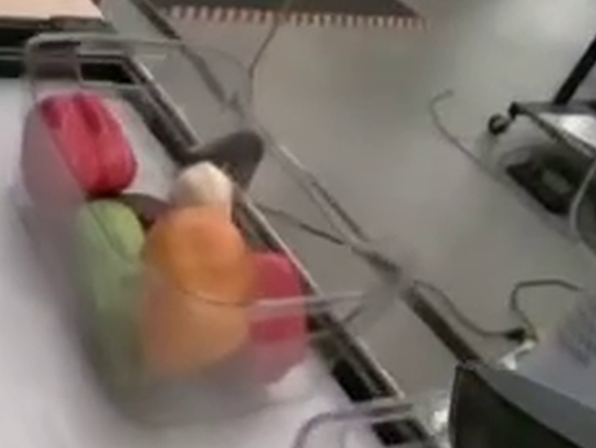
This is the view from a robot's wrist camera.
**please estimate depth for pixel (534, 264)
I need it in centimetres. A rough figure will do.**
279

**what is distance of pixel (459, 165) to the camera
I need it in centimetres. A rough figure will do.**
317

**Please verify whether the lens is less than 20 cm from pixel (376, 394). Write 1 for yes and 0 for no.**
0

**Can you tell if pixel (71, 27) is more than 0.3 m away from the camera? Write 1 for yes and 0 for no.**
1

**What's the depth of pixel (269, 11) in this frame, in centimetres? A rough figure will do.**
369

